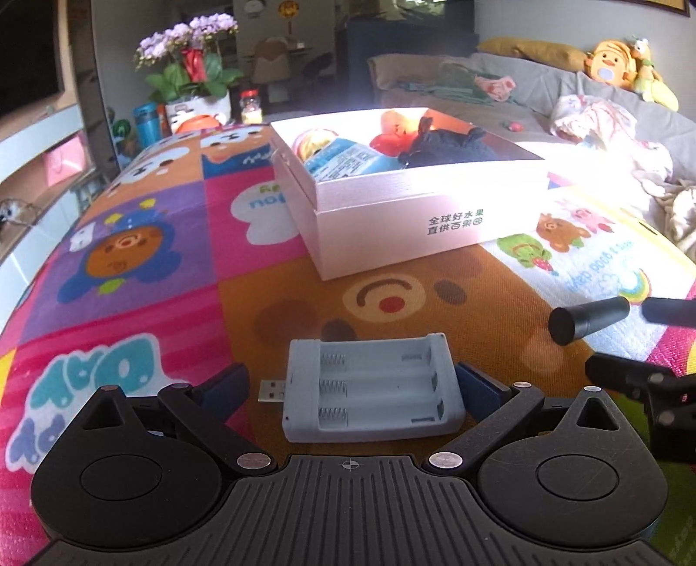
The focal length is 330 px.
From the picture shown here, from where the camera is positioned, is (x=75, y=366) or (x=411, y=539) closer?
(x=411, y=539)

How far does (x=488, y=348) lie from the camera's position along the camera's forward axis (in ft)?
0.540

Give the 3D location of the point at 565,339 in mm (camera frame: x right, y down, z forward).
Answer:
(127, 31, 158)

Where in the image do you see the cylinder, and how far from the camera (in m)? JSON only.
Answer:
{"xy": [587, 321], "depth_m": 0.153}

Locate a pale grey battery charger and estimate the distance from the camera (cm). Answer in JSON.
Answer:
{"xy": [370, 392], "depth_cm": 13.5}

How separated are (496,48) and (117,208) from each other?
207.9cm

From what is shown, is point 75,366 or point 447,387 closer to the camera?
point 447,387

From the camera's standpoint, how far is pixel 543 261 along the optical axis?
224 mm

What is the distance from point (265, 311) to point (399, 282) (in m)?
0.087

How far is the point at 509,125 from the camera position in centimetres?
93.1

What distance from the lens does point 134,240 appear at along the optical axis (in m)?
0.264

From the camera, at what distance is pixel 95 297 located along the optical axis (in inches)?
8.02

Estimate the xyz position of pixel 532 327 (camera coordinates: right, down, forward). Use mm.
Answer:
(112, 25, 174)

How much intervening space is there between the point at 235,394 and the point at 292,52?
419.1cm

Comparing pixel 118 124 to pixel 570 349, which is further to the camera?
pixel 118 124

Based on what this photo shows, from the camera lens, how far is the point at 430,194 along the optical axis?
19.5 centimetres

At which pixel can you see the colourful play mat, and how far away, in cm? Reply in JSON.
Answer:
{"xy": [152, 244], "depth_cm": 26.0}

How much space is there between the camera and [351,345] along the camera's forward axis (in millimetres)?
152

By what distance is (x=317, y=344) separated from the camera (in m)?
0.151

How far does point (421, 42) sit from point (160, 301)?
2303mm
